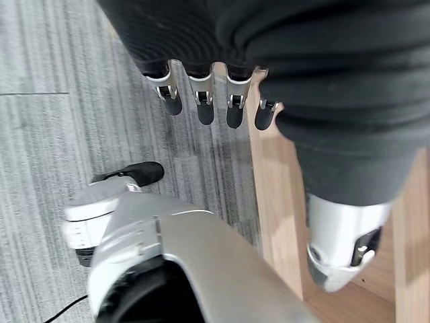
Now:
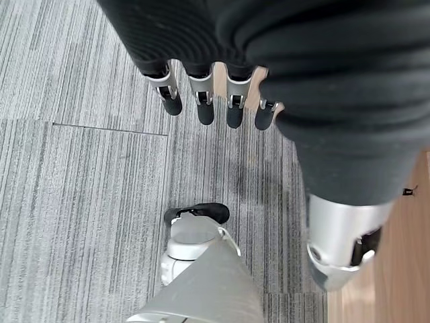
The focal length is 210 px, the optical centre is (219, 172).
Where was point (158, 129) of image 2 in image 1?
[54, 86]
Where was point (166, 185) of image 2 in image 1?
[85, 152]
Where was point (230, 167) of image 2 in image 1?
[155, 122]
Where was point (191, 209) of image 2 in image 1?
[120, 172]
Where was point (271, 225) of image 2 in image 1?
[206, 172]
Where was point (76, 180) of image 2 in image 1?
out of view
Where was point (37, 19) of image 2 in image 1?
out of view
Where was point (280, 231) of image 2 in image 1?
[215, 176]
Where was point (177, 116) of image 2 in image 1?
[75, 67]
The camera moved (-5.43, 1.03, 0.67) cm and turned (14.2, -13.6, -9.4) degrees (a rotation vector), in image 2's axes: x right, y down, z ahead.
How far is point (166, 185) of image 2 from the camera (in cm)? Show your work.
Same point in image 1: (85, 152)
Lens distortion: small
Corrected for the turn = (85, 152) rotated by (-14.2, 13.6, 9.4) degrees = (148, 188)
Parallax in x = 148 - 166 = -18 px
Pixels from centre = 148 - 219 = -71 px
Depth = (focal length × move right - pixels from centre × move ahead) / parallax = (210 × (-5.43) - (-71) × 0.67) / (-18) = (-1140.3 - (-47.57)) / (-18) = -1092.73 / (-18) = 60.7 cm
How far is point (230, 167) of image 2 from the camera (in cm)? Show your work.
Same point in image 1: (155, 122)
Lens distortion: small
Corrected for the turn = (155, 122) rotated by (-14.2, 13.6, 9.4) degrees = (212, 171)
Parallax in x = 212 - 230 = -18 px
Pixels from centre = 212 - 219 = -7 px
Depth = (focal length × move right - pixels from centre × move ahead) / parallax = (210 × (-5.43) - (-7) × 0.67) / (-18) = (-1140.3 - (-4.69)) / (-18) = -1135.61 / (-18) = 63.1 cm
